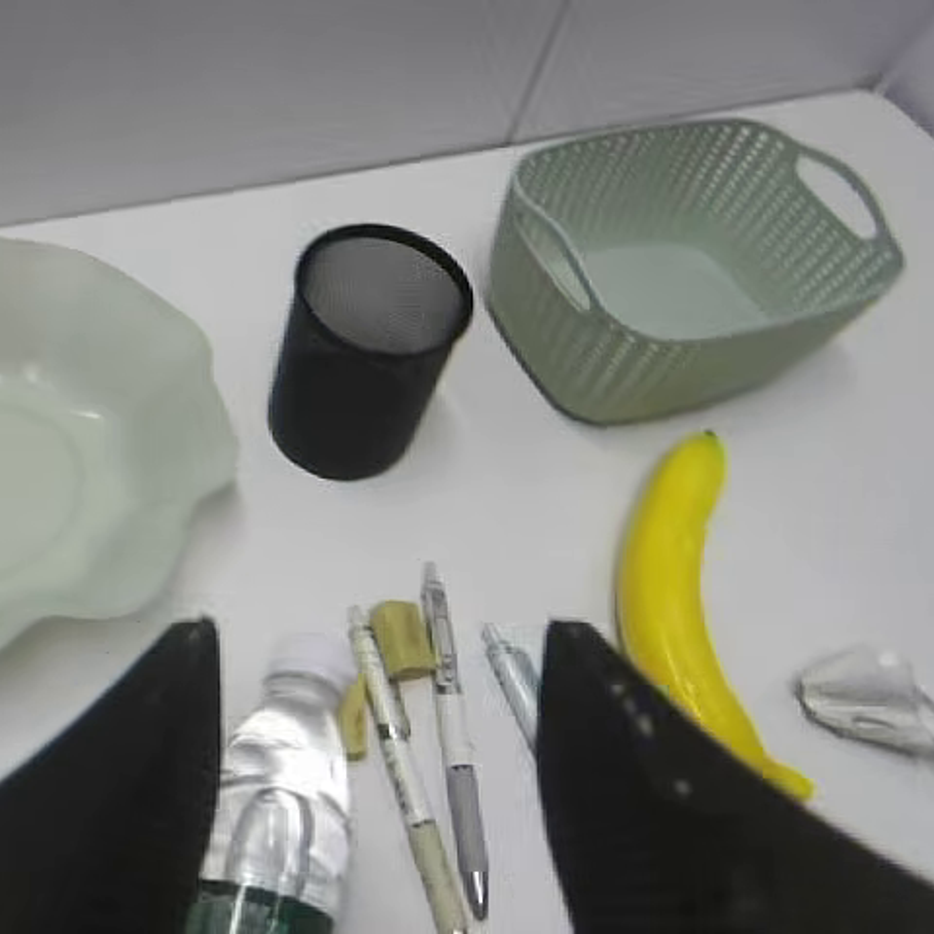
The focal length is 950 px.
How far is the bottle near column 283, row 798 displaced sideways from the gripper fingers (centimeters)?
Something like 3.0 centimeters left.
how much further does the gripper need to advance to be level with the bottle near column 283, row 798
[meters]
Approx. 0.163 meters.
